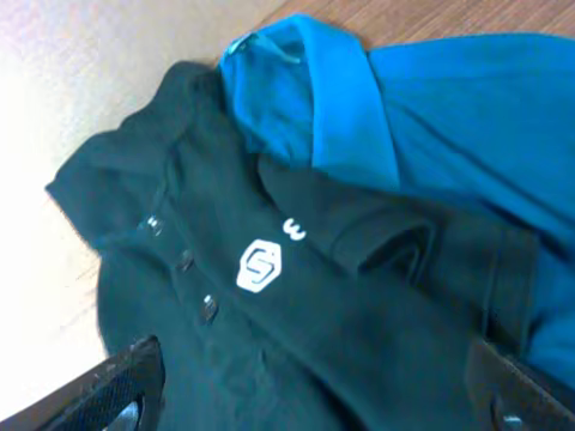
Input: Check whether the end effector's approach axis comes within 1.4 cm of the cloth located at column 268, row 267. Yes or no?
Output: No
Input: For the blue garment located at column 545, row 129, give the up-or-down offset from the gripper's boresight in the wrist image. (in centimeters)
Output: 2.8 cm up
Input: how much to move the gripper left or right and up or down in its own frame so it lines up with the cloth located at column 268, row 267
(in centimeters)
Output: 2.6 cm left; 2.4 cm down
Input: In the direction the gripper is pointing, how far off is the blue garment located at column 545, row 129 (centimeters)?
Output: Approximately 13.1 cm
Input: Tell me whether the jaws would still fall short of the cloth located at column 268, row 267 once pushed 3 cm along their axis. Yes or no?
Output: Yes
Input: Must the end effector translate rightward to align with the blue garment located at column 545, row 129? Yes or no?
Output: Yes
